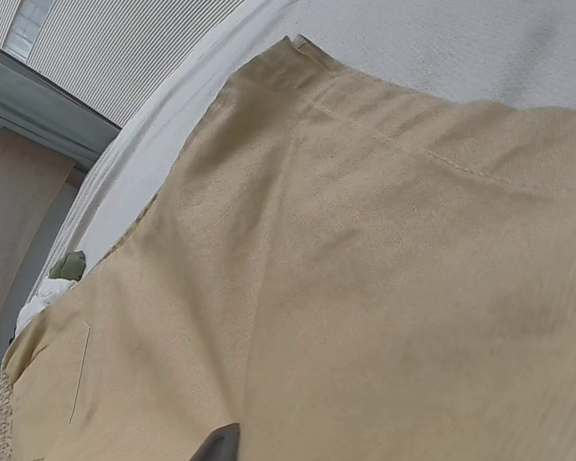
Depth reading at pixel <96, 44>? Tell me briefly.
Estimated at 93.0 cm.
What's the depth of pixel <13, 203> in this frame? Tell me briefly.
Somewhere near 87.1 cm.
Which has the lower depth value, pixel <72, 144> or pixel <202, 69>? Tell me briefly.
That would be pixel <202, 69>.
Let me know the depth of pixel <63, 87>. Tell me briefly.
The camera is 101.7 cm from pixel <63, 87>.
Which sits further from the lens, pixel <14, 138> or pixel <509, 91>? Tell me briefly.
That's pixel <14, 138>.
